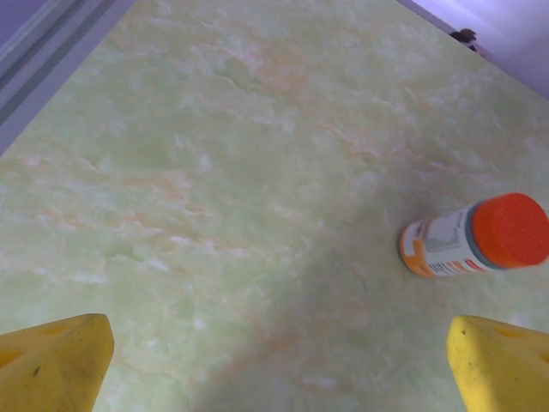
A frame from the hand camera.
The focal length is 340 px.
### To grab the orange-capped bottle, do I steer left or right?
right

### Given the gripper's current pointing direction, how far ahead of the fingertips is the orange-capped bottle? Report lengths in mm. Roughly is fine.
about 119 millimetres

